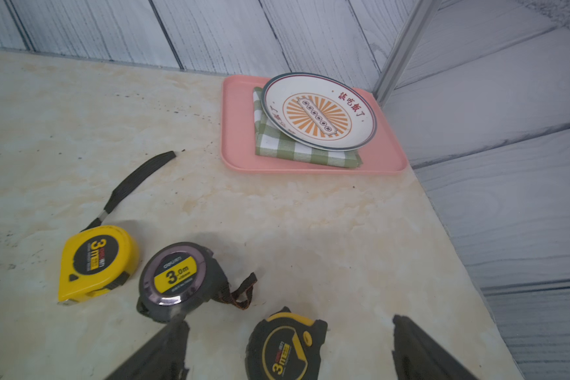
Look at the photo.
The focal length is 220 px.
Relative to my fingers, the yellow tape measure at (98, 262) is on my left.
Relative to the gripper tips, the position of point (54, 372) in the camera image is lower.
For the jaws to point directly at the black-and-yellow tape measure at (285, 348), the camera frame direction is down.
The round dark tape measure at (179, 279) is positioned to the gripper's left.
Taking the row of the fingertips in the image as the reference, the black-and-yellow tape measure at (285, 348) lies below it.
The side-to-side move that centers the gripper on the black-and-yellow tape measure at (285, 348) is 6 mm left.
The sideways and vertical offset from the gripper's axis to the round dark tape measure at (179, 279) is 94 mm left and 51 mm down.
